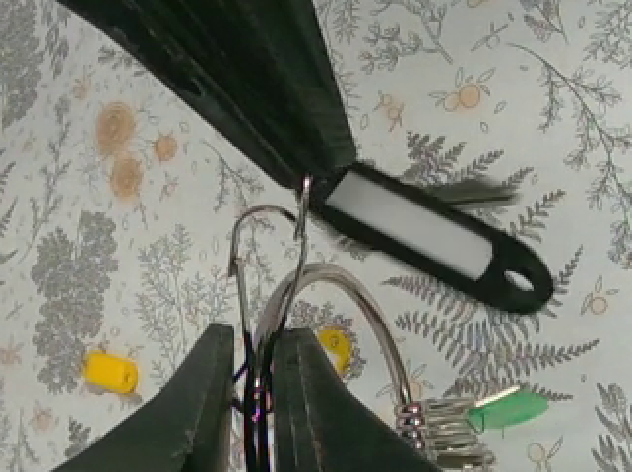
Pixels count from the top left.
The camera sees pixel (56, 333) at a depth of 536 millimetres.
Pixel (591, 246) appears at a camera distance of 361 millimetres.
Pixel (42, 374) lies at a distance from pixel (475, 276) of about 325 millimetres.
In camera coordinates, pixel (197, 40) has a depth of 103 millimetres.
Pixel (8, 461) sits 540 millimetres from the camera.
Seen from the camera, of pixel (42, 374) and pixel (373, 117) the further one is pixel (42, 374).
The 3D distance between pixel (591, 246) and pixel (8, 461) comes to 424 millimetres.
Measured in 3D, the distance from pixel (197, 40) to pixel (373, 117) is 334 millimetres.
